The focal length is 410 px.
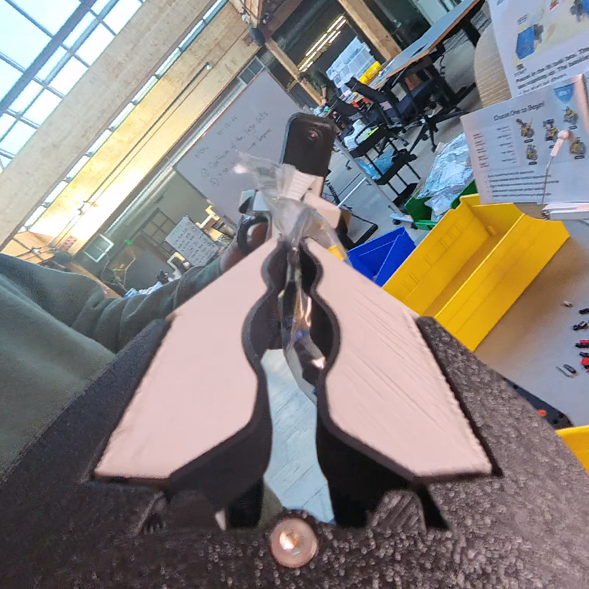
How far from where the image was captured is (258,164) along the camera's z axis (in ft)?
0.516

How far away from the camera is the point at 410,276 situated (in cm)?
81.3

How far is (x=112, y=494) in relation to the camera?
0.204ft

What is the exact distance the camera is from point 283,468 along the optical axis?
2112 millimetres

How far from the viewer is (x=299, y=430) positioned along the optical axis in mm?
2241

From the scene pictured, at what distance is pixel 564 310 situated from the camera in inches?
22.38

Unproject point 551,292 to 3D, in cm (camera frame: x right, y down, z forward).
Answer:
(38.8, -0.4, 60.6)

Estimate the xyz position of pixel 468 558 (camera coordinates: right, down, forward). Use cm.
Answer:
(2.2, 3.3, 5.1)

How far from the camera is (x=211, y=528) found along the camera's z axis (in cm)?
5.7

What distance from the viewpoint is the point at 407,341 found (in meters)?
0.090

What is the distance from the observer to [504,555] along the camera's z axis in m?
0.053

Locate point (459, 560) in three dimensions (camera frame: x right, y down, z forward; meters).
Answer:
(0.020, 0.033, 0.051)

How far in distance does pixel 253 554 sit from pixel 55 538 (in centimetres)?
2.8
